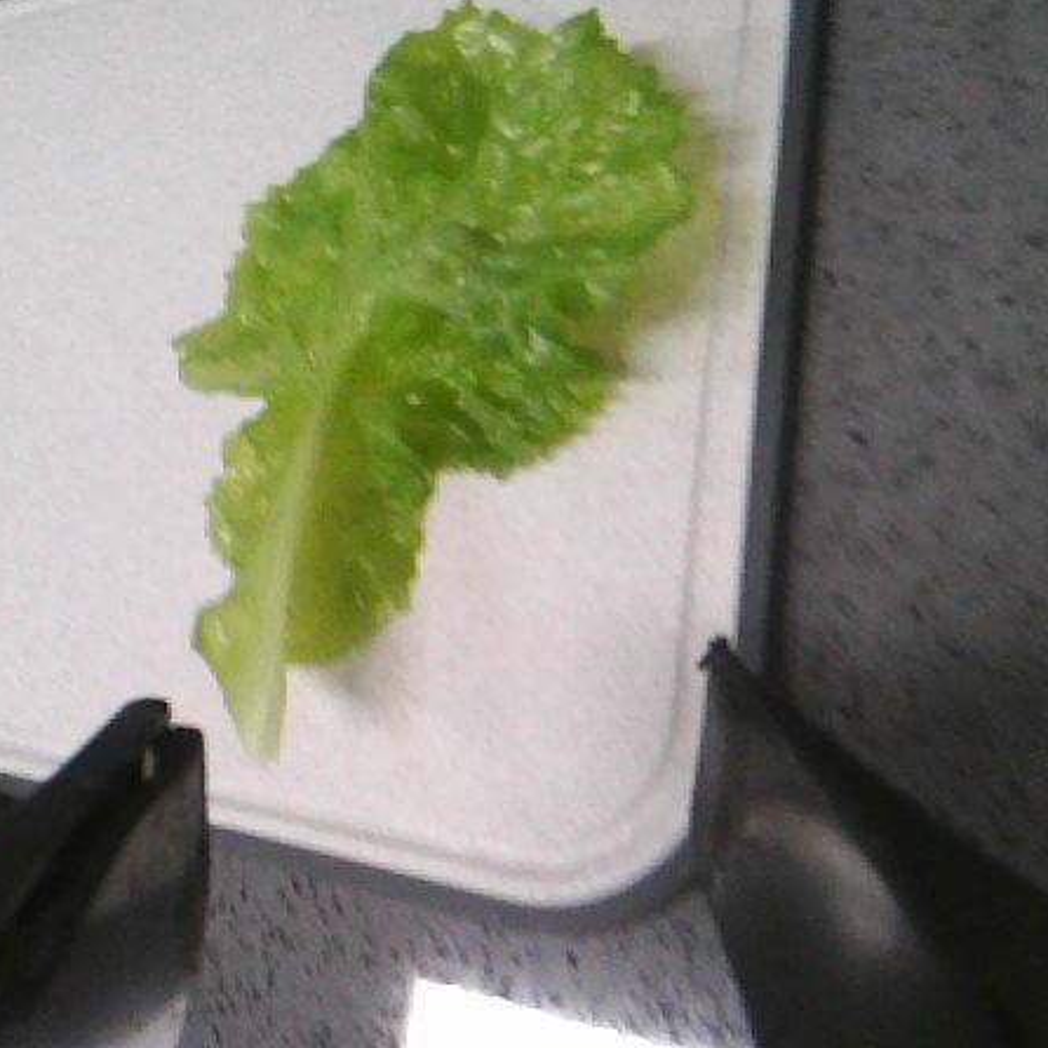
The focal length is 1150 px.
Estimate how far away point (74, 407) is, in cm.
32.3
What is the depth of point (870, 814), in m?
0.085
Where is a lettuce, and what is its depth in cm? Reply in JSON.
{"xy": [424, 283], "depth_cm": 24.1}
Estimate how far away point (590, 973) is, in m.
0.216
